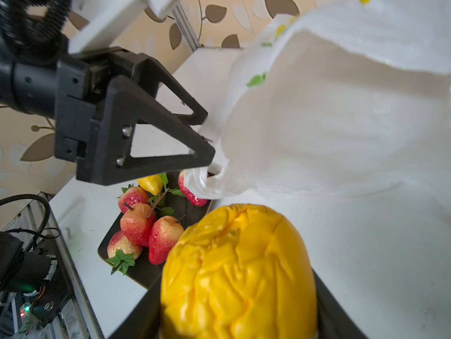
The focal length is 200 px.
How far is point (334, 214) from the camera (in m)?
0.286
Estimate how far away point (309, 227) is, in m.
0.288
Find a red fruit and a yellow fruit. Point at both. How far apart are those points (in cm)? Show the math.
Red fruit: at (166, 232), depth ~ 30.4 cm
Yellow fruit: at (238, 283), depth ~ 6.1 cm
Gap across the image ~ 13.1 cm
Depth gap = 30.4 - 6.1 = 24.3 cm
Distance = sqrt(gap across the image**2 + depth gap**2) = sqrt(13.1**2 + 24.3**2) = 27.6 cm
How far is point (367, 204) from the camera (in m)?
0.278
